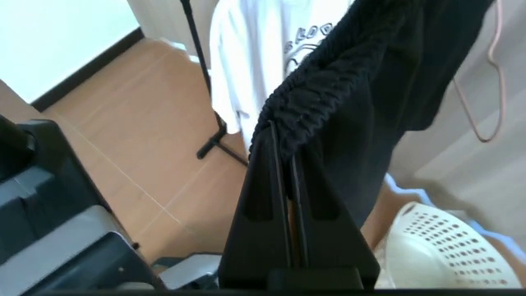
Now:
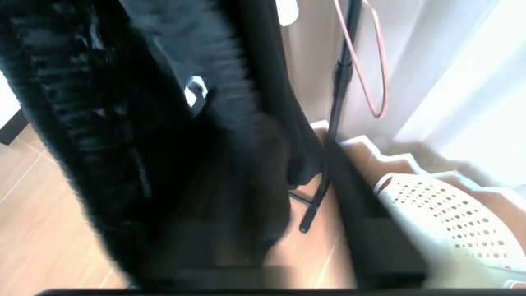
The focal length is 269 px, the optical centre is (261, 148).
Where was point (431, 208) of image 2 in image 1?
[438, 242]
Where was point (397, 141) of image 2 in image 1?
[416, 176]
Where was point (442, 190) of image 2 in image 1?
[455, 226]
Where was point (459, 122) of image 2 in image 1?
[479, 168]
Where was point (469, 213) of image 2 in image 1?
[476, 251]
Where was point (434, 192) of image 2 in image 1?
[446, 227]
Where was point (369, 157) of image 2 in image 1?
[384, 186]
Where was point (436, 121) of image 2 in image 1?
[458, 163]
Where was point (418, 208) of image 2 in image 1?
[426, 240]
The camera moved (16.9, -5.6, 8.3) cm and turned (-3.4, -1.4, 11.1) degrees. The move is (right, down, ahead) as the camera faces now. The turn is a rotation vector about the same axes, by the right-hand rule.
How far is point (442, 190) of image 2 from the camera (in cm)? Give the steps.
Same point in image 1: (455, 226)
Lens distortion: small
Corrected for the turn = (455, 226) rotated by (3.4, 1.4, -11.1) degrees = (473, 171)
Parallax in x = 473 - 442 = 31 px
Pixels from centre = 473 - 261 = 212 px
Depth = (focal length * move right - pixels from centre * move ahead) / parallax = (269 * 16.9 - 212 * 8.3) / 31 = (4546.1 - 1759.6) / 31 = 2786.5 / 31 = 89.9 cm
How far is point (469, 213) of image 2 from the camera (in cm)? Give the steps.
Same point in image 1: (476, 251)
Lens distortion: small
Corrected for the turn = (476, 251) rotated by (3.4, 1.4, -11.1) degrees = (498, 191)
Parallax in x = 498 - 469 = 29 px
Pixels from centre = 498 - 261 = 237 px
Depth = (focal length * move right - pixels from centre * move ahead) / parallax = (269 * 16.9 - 237 * 8.3) / 29 = (4546.1 - 1967.1) / 29 = 2579 / 29 = 88.9 cm
